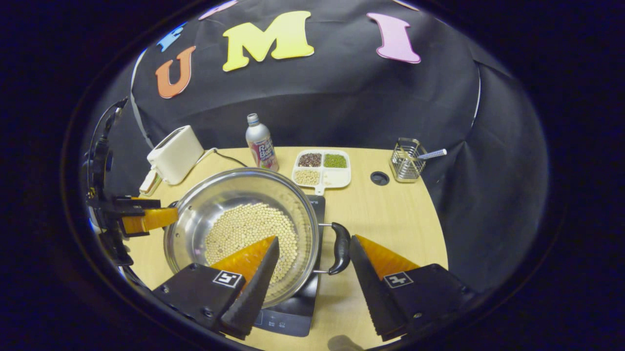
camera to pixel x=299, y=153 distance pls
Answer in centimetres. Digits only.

50.4

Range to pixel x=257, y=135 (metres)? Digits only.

0.344

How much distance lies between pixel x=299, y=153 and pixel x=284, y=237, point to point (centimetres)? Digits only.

33.6

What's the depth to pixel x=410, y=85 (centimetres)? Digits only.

37.3

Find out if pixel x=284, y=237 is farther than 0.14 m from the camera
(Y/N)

Y

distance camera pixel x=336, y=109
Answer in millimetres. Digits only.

501

